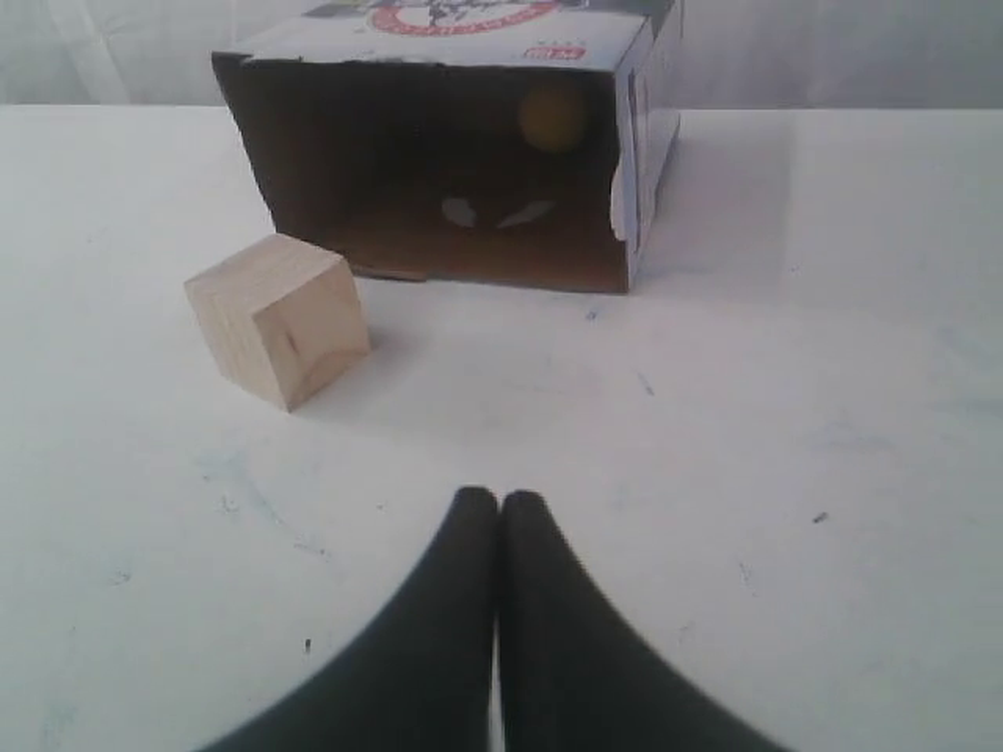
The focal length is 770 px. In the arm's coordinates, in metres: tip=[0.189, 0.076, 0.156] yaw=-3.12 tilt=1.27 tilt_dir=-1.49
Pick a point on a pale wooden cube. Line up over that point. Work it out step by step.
Pale wooden cube: pixel (276, 309)
Going straight down, the gripper lands: below the image
Offset right in the image ≈ -0.125 m
Offset up in the image ≈ 0.234 m
Image right, in the arm's axes = (cos(yaw), sin(yaw)) = (cos(-3.12), sin(-3.12)) = (-1.000, -0.022)
Image up, in the arm's axes = (-sin(yaw), cos(yaw)) = (0.022, -1.000)
Move = offset right × image right + offset up × image up = -0.125 × (-1.000, -0.022) + 0.234 × (0.022, -1.000) = (0.130, -0.231) m
New position = tip + move = (0.189, 0.076) + (0.130, -0.231) = (0.319, -0.155) m
Length of the move = √(0.130² + (-0.231)²) = 0.265 m
Lined up to begin with (within 0.02 m)? 0.265 ≥ 0.02, so no
